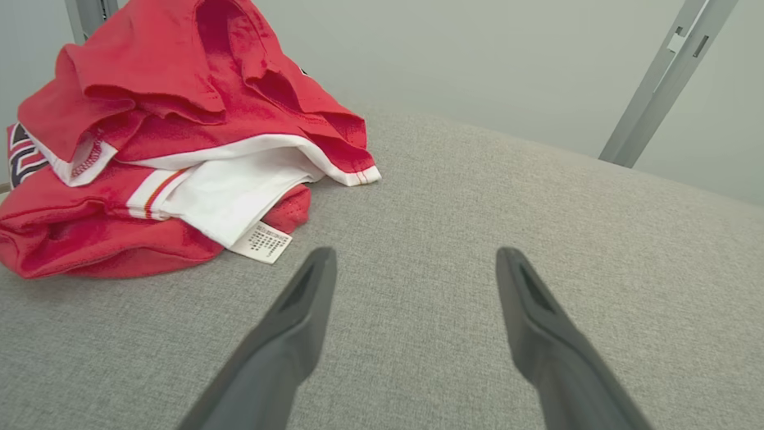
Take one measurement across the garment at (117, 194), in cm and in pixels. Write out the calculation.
Real span ≈ 20.3 cm
Edges: (17, 273), (290, 59)
Span in the image = √((290 - 17)² + (273 - 59)²) = 347 px
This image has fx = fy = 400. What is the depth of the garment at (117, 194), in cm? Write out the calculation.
Distance = focal length · real span / span in the image = 400 · 20.3 / 347 = 23.4 cm
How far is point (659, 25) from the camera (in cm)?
63.1
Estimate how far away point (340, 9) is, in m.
0.684
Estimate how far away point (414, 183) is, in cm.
33.4
